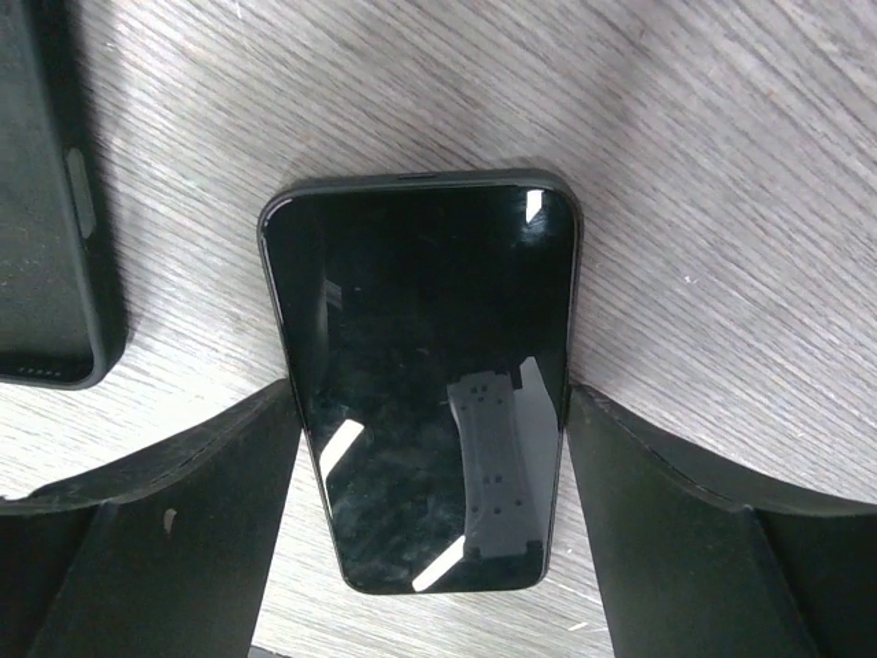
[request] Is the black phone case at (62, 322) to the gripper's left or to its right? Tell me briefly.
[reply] My answer: left.
